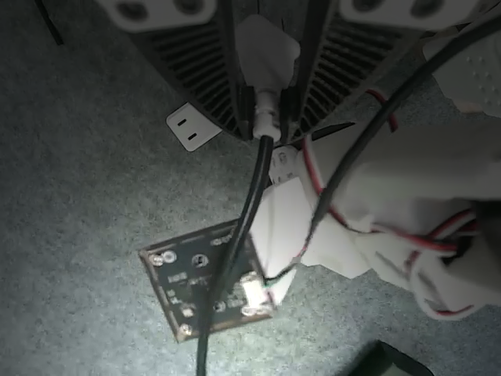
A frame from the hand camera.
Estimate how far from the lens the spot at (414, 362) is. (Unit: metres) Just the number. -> 0.361
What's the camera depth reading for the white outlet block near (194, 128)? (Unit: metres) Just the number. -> 0.277
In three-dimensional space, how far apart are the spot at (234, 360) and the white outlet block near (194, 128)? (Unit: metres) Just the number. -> 0.263
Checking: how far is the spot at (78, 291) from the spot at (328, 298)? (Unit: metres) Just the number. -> 0.245
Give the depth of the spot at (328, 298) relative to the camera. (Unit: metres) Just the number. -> 0.351
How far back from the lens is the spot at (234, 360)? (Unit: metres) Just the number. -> 0.392
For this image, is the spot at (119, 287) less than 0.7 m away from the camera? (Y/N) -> Y
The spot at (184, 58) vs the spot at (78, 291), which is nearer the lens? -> spot at (184, 58)
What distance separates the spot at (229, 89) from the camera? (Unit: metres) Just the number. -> 0.104
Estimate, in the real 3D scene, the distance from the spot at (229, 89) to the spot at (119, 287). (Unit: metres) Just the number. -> 0.302
